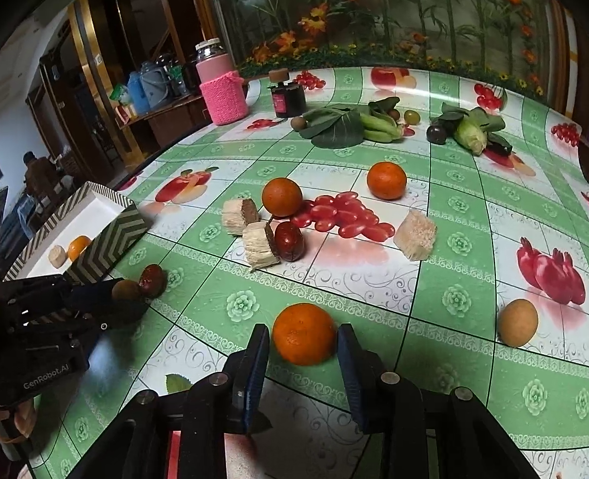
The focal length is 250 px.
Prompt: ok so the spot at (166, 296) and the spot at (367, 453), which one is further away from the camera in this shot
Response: The spot at (166, 296).

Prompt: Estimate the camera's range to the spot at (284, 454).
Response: 8.1 cm.

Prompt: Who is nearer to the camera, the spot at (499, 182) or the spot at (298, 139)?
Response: The spot at (499, 182).

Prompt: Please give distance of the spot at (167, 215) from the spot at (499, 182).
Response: 36.5 cm.

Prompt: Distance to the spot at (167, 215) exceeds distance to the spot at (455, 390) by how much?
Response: 18.5 cm.

